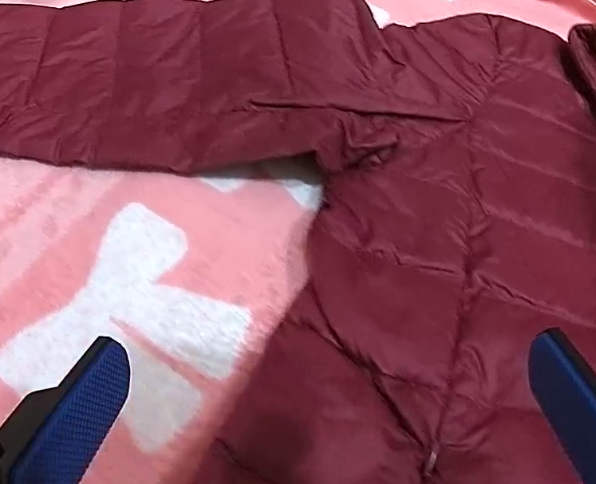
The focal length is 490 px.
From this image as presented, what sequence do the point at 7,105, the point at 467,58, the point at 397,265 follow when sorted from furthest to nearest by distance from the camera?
the point at 467,58 > the point at 7,105 > the point at 397,265

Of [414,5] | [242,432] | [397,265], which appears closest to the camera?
[242,432]

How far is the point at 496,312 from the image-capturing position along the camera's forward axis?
218 millimetres

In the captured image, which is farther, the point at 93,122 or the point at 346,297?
the point at 93,122

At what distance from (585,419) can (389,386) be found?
116 mm

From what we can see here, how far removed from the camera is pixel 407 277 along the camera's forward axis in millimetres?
226

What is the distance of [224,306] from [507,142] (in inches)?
8.35

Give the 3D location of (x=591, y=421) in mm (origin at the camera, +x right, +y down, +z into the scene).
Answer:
(55, 36, 77)

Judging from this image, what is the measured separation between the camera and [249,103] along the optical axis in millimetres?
281

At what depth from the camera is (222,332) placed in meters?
0.214

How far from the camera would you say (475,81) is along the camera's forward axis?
0.336 m

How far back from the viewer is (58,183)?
0.829 ft

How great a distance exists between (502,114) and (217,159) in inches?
7.96

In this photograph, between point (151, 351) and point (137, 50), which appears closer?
point (151, 351)

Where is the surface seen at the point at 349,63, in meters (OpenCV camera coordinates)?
(0.033, -0.115, 0.301)

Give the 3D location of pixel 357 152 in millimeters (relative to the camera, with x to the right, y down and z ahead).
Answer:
(33, -50, 268)

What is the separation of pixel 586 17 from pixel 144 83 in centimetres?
47.0

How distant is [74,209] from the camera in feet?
0.794

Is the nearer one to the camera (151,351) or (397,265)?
(151,351)

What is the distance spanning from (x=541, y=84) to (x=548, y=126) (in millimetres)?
47

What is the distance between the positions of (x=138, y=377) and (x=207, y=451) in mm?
47

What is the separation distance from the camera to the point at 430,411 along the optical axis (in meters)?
0.187

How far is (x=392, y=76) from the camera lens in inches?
12.03
